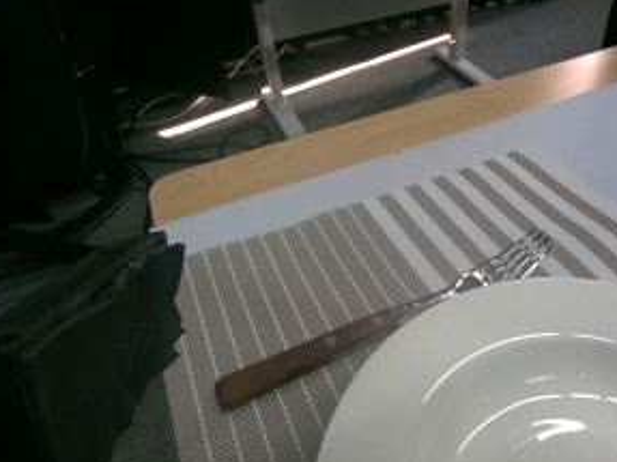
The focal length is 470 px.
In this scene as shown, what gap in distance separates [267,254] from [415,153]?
151mm

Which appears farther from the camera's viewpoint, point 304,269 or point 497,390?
point 304,269

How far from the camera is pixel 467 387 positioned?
19.7 cm

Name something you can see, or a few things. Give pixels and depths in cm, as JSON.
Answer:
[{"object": "white plate", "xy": [540, 405], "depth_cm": 19.5}]

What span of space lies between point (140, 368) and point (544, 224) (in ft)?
0.925

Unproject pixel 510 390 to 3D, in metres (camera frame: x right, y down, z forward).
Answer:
(0.090, 0.071, 0.199)

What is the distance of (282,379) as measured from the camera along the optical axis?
0.767ft

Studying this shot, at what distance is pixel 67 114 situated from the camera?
125.5 cm

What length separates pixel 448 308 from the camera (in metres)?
0.215

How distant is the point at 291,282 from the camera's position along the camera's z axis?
0.286 metres

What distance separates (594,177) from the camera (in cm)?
32.0

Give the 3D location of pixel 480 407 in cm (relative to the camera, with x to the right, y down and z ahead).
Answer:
(7.5, 7.7, 19.5)

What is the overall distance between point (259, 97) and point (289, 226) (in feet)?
5.119

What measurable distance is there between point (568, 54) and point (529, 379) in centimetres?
202.4

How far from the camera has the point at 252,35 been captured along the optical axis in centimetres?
166.1

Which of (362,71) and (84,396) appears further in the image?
(362,71)

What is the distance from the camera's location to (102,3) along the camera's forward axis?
1580mm

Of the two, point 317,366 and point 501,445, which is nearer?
point 501,445
